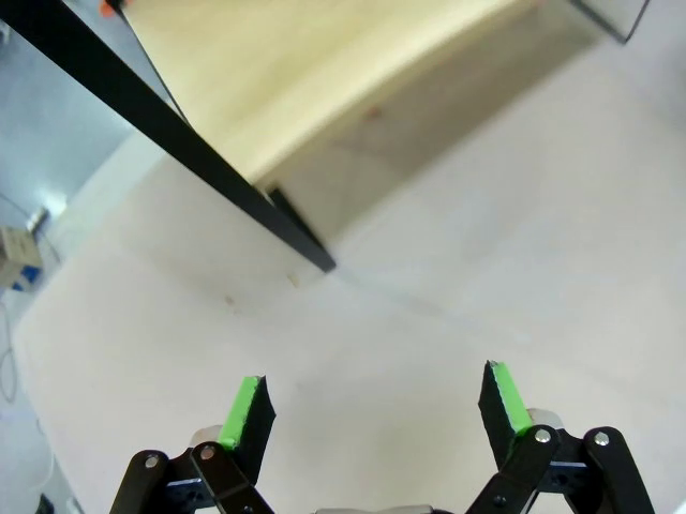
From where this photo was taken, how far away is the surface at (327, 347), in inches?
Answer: about 11.9 inches
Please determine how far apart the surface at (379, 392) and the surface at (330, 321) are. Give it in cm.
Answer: about 6.8 centimeters
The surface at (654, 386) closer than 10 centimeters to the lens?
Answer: nope
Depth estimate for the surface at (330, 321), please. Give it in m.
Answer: about 0.305 meters
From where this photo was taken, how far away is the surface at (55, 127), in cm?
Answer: about 154.0 centimeters
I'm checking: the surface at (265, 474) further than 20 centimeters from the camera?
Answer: yep
